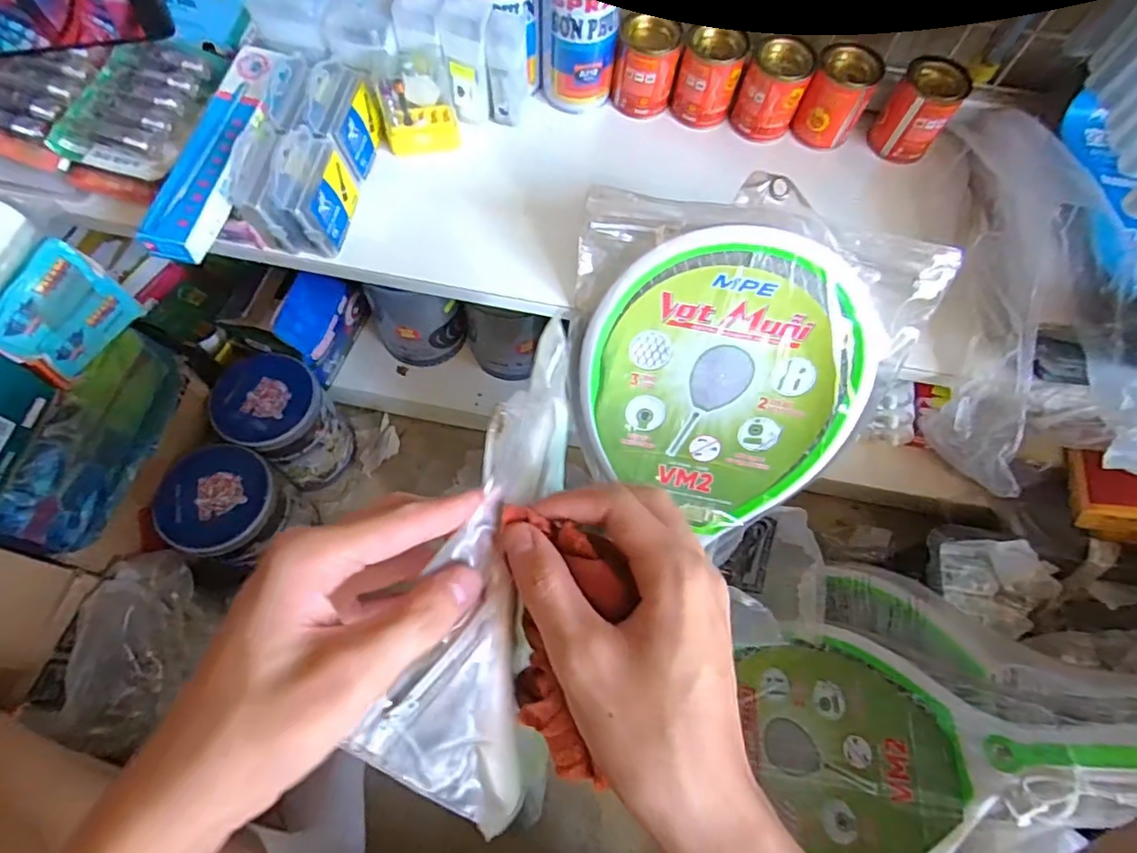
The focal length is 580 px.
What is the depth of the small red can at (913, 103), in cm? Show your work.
Edges: (952, 60), (884, 159)
Physical size ≈ 10.7 cm
Size in the image = √((952 − 884)² + (159 − 60)²) = 120 px
Distance from the camera = focal length × physical size / size in the image = 580 × 10.7 / 120 = 51.7 cm
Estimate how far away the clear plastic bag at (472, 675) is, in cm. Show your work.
Edges: (560, 320), (361, 760)
Physical size ≈ 24.2 cm
Size in the image = √((560 − 361)² + (760 − 320)²) = 483 px
Distance from the camera = focal length × physical size / size in the image = 580 × 24.2 / 483 = 29.1 cm
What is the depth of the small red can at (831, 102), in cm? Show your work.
Edges: (862, 44), (810, 148)
Physical size ≈ 10.3 cm
Size in the image = √((862 − 810)² + (148 − 44)²) = 116 px
Distance from the camera = focal length × physical size / size in the image = 580 × 10.3 / 116 = 51.5 cm
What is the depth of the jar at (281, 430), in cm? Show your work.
Edges: (220, 374), (353, 459)
Physical size ≈ 19.2 cm
Size in the image = √((353 − 220)² + (459 − 374)²) = 158 px
Distance from the camera = focal length × physical size / size in the image = 580 × 19.2 / 158 = 70.5 cm
